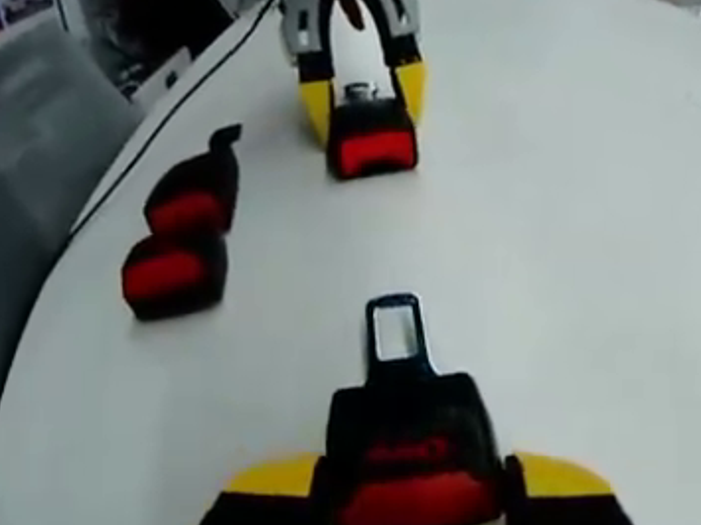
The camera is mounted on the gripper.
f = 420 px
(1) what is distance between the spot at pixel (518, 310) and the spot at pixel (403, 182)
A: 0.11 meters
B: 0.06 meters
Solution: A
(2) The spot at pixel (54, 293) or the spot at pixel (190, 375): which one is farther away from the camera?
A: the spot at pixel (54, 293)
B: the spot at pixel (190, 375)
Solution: A
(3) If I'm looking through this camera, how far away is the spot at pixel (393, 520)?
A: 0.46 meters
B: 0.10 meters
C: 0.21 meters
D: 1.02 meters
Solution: B
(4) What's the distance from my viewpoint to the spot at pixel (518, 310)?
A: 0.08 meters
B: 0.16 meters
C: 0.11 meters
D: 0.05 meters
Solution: B
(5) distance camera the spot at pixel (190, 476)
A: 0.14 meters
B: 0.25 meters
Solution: A
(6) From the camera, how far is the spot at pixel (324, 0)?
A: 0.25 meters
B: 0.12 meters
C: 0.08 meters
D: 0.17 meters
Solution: A
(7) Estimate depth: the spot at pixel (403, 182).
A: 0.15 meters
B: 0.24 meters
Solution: B
